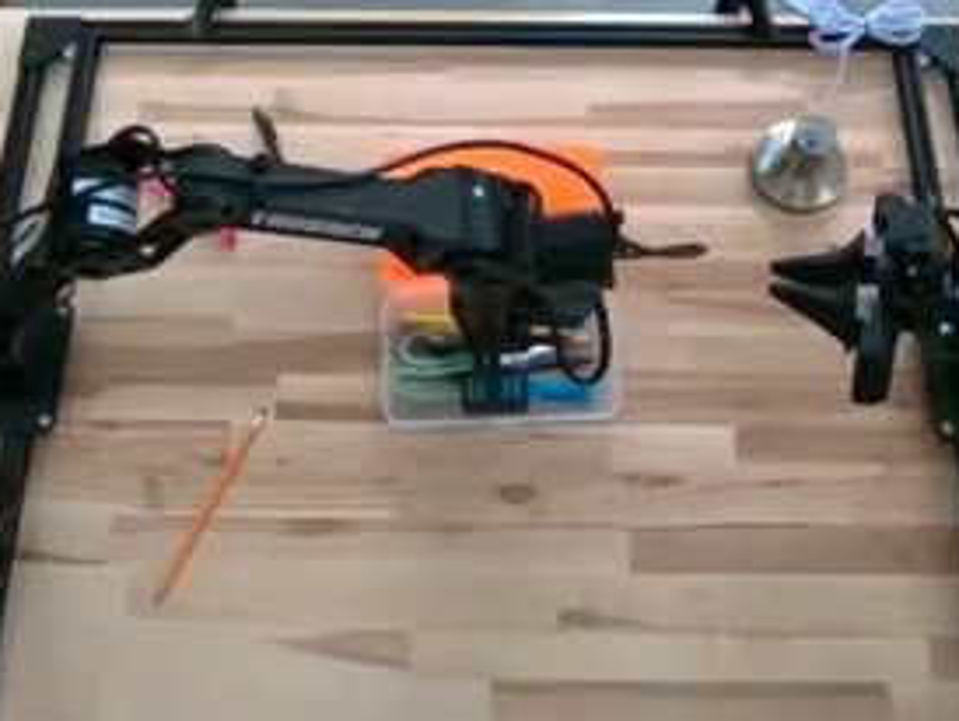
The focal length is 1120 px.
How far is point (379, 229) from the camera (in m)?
0.751
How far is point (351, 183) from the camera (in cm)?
75.4
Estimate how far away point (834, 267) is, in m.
0.910
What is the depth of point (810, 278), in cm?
92.3
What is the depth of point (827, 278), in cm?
91.9
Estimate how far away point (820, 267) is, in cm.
91.3
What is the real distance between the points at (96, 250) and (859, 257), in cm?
58.4
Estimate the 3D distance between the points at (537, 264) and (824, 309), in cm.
25.1
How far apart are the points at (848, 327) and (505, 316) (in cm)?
26.8
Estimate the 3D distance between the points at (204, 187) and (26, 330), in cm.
31.3
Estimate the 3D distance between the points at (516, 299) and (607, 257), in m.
0.094
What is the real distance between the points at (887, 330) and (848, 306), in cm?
3.5
